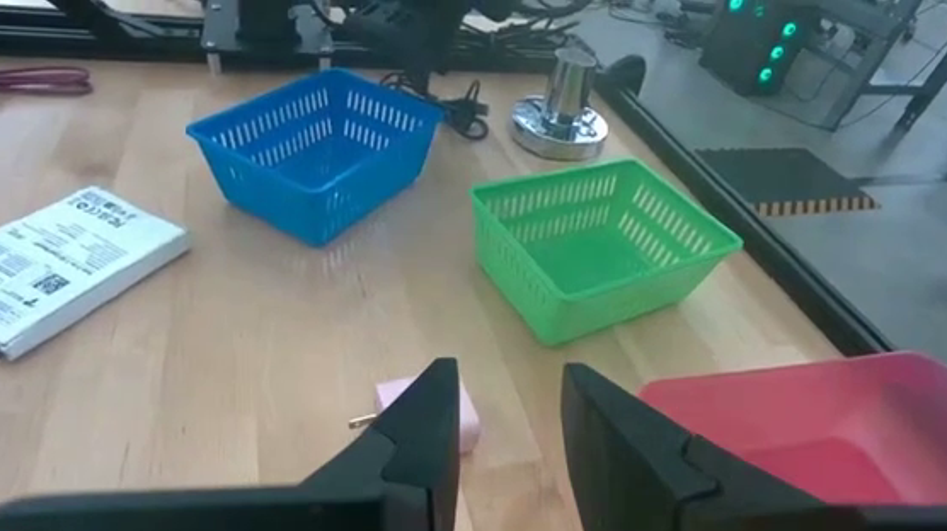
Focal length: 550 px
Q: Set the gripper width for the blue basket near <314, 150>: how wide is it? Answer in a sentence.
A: The true width of the blue basket near <314, 150> is 16.0 cm.
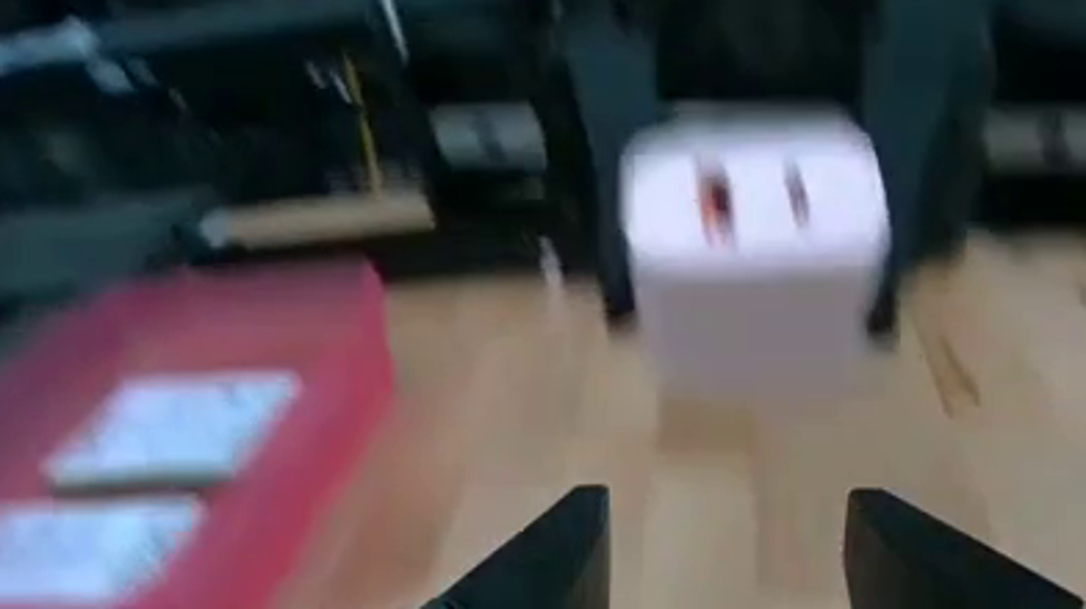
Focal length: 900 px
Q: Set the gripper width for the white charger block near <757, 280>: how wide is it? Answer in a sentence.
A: The true width of the white charger block near <757, 280> is 4.1 cm.
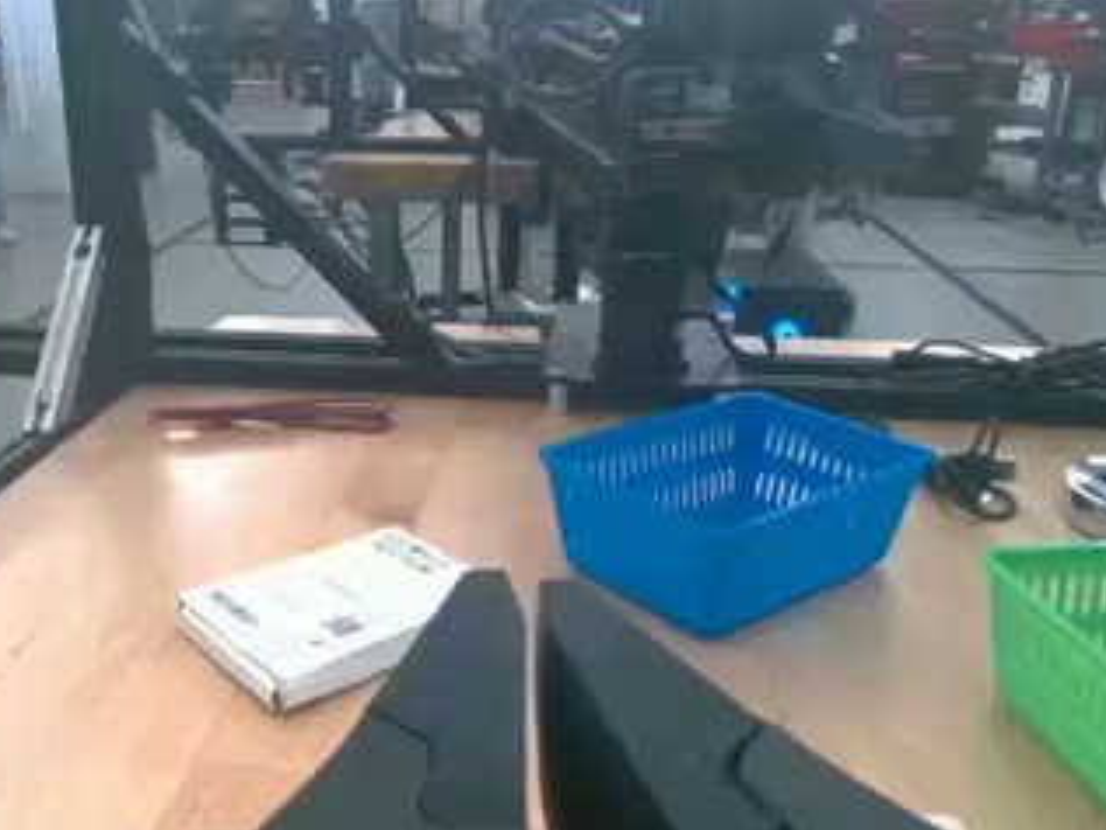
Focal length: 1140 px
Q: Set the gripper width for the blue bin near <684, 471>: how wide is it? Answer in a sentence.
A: The true width of the blue bin near <684, 471> is 17.0 cm.
